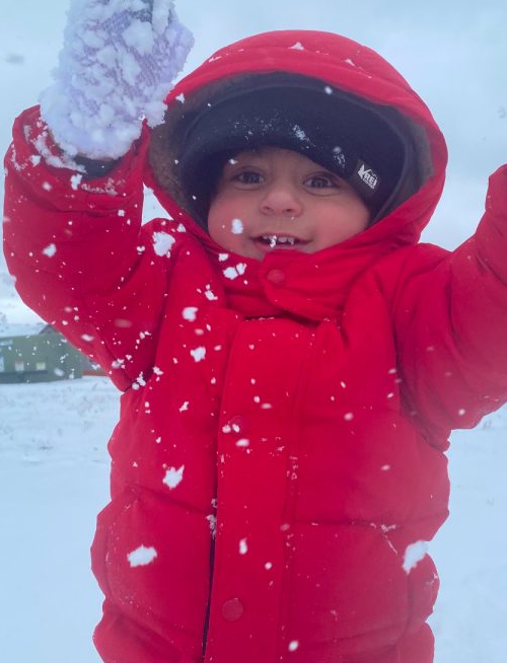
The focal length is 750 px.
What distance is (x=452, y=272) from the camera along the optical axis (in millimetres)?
1429

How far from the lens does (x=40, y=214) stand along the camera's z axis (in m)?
1.32

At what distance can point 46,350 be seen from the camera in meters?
25.0

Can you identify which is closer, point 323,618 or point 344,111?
point 323,618

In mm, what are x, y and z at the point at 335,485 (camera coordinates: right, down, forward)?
(151, 283, 1364)

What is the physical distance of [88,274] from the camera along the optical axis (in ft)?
4.62

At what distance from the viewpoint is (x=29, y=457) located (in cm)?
719

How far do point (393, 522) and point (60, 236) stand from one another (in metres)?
0.81

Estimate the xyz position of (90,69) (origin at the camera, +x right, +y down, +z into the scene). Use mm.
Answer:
(-252, -407, 1193)

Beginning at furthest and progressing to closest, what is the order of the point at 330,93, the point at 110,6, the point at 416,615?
the point at 330,93, the point at 416,615, the point at 110,6

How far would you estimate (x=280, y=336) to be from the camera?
1465mm

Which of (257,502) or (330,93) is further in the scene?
(330,93)

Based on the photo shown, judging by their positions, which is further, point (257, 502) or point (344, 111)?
point (344, 111)

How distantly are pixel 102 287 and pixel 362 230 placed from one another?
59 cm

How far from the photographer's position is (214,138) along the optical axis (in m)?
1.65

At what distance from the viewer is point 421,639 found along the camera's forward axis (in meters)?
1.44

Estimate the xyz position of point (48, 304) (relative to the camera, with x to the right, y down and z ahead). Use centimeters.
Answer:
(-39, -5, 145)

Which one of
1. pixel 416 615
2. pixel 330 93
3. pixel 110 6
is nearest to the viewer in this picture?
pixel 110 6

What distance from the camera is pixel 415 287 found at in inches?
59.7

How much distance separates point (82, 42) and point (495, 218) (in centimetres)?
73

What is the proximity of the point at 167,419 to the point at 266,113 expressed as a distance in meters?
0.69

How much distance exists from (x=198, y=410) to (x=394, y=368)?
0.40m

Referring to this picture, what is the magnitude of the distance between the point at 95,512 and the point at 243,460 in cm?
389
